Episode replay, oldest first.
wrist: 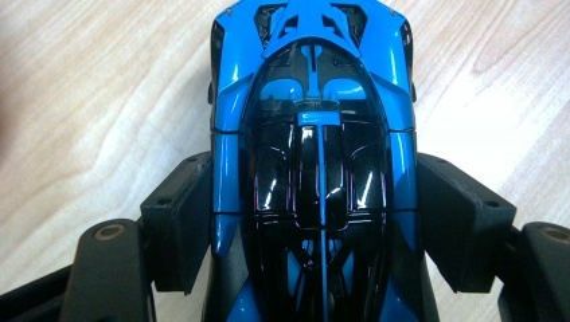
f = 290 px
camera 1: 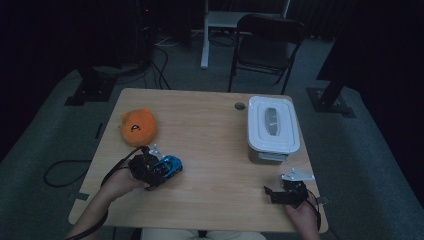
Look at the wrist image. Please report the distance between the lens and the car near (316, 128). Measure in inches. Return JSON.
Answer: {"answer_in": 3.1}
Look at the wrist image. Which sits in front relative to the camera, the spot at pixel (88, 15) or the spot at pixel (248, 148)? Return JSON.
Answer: {"answer": "spot at pixel (248, 148)"}
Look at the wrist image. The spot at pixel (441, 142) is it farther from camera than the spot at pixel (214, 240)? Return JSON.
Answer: {"answer": true}
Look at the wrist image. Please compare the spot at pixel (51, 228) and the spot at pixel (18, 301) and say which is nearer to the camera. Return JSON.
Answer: {"answer": "spot at pixel (18, 301)"}
